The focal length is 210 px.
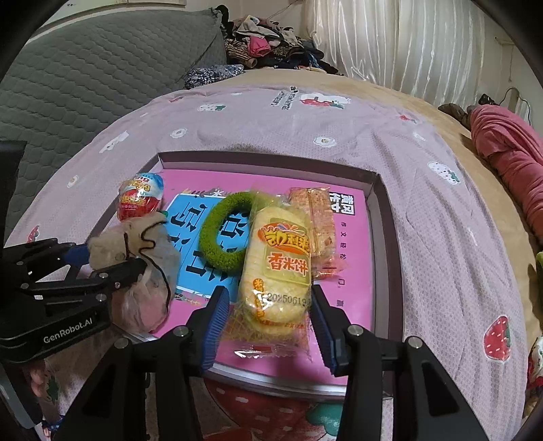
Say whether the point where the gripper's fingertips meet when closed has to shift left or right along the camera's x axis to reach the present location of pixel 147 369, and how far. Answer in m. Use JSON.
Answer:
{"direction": "left", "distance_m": 0.050}

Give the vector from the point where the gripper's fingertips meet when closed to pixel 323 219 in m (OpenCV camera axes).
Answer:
(0.043, -0.051, 0.040)

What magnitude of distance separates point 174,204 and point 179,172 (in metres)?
0.07

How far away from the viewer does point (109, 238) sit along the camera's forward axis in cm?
12.6

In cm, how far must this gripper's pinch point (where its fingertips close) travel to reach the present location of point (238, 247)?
7.4

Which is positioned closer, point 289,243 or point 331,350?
point 331,350

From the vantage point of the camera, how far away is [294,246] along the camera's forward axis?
12.0 cm

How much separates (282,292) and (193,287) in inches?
3.91

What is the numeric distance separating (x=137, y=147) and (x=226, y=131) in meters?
0.19

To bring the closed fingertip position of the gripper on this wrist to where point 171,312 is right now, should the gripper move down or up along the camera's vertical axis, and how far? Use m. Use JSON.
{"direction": "down", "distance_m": 0.026}

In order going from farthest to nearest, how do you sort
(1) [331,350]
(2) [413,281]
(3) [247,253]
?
(2) [413,281], (3) [247,253], (1) [331,350]

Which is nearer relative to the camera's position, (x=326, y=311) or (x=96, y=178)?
(x=326, y=311)

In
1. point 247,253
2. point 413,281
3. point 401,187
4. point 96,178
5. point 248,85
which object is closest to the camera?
point 247,253

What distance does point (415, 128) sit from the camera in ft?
1.28

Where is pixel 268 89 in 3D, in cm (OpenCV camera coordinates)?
(-0.2, -46.6, 53.6)

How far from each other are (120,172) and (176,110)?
0.897 ft

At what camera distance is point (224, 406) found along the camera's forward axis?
4.31 inches

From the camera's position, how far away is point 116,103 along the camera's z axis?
498 mm

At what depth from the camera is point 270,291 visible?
9.9 centimetres

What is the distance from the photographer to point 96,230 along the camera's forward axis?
0.18 meters

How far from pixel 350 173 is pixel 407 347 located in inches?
8.16

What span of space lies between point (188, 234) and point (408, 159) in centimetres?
35.2

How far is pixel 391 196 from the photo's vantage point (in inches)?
8.89

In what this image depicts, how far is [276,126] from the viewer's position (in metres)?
0.34

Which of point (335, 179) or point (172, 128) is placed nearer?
point (335, 179)

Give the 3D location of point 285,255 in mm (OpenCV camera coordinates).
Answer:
(9, 10, 114)

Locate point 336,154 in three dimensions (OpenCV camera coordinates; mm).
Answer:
(96, -119, 273)
